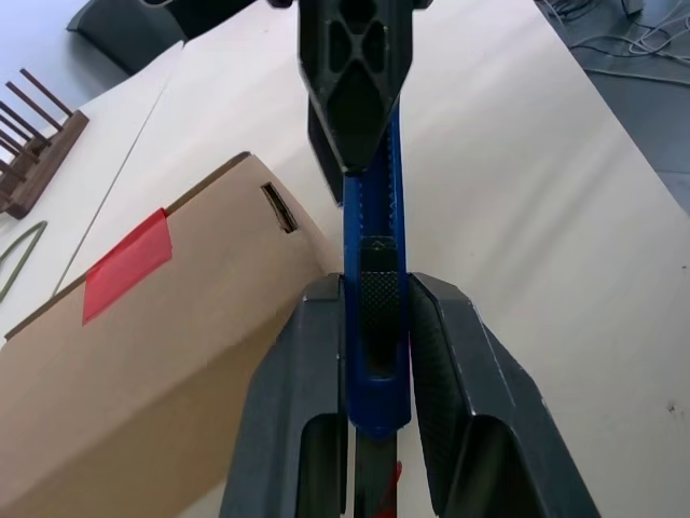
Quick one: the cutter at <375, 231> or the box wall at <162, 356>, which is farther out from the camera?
box wall
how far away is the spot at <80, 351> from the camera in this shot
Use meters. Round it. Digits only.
0.15
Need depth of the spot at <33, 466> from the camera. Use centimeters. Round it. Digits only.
12
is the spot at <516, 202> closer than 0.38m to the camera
yes
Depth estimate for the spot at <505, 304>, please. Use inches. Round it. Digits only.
6
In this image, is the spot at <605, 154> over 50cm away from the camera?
no
